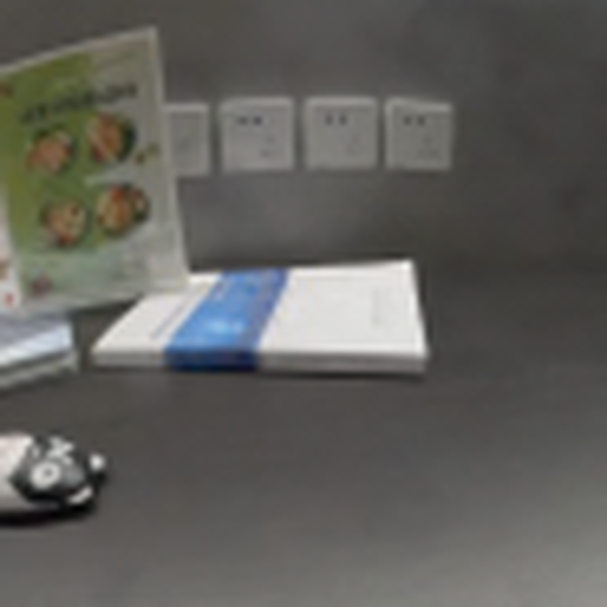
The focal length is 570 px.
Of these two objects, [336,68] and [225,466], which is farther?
[336,68]

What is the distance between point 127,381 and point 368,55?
0.497m

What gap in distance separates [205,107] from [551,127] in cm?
47.0

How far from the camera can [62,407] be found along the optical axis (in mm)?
445

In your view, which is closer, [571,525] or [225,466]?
[571,525]

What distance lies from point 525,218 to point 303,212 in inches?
12.48

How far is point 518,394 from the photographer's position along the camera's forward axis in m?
0.438

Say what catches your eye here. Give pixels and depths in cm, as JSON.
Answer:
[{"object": "tabletop", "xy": [401, 512], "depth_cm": 30.6}]

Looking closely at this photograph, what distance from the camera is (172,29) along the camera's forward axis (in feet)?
2.111

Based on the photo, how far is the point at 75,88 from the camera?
0.575 m

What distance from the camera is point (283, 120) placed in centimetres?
69.4

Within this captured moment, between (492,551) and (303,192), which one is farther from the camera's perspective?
(303,192)

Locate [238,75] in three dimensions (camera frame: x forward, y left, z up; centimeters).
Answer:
(67.4, 8.1, 29.1)

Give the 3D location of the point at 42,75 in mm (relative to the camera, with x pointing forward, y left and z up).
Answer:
(564, 291, 275)

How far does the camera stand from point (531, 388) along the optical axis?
0.449m

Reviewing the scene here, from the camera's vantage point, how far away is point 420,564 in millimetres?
264

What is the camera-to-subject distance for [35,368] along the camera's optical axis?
0.489 metres

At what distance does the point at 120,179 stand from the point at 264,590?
500 millimetres
